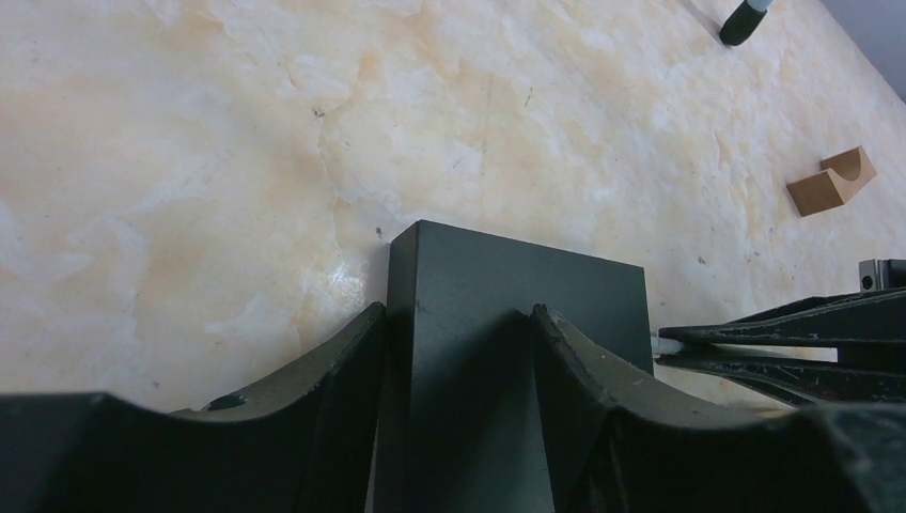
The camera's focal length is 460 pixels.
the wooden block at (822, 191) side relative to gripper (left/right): right
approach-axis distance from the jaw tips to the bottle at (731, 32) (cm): 24.5
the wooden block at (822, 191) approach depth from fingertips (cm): 14.7
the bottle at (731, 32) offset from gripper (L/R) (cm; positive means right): 18.9
